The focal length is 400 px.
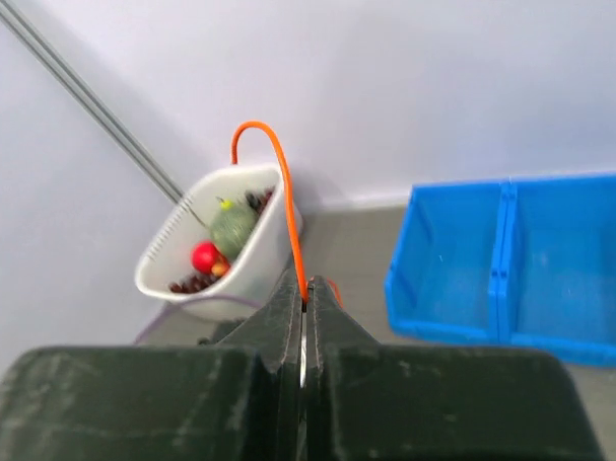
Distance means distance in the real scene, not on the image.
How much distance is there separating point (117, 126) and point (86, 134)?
0.233 feet

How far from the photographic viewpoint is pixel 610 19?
1.641 ft

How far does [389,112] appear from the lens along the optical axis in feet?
2.30

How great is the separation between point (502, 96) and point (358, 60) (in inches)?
9.22

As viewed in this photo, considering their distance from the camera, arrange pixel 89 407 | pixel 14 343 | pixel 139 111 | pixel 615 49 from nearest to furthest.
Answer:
pixel 89 407 → pixel 615 49 → pixel 14 343 → pixel 139 111

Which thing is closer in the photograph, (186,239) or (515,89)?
(515,89)

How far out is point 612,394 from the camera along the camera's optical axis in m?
0.46

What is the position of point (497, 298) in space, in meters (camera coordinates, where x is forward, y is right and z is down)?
(0.485, 0.234, 0.084)

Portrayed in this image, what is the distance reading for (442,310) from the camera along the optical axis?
0.62m

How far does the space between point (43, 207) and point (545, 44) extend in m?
0.92

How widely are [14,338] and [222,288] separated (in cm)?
42.3

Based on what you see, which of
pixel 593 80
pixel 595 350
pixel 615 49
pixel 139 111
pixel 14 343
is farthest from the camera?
pixel 139 111

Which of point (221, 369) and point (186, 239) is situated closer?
point (221, 369)

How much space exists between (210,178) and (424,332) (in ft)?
2.00

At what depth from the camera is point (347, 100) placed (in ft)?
2.32

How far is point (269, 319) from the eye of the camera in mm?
97

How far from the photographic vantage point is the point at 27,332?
75.8cm

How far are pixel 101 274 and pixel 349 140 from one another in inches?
24.42

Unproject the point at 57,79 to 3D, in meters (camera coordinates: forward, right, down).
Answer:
(0.830, -0.523, -0.316)

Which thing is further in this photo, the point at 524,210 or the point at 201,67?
the point at 201,67

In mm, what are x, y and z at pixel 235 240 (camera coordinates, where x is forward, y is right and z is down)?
(827, -149, 21)

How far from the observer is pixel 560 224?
1.984 feet

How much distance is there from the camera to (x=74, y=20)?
0.75 meters
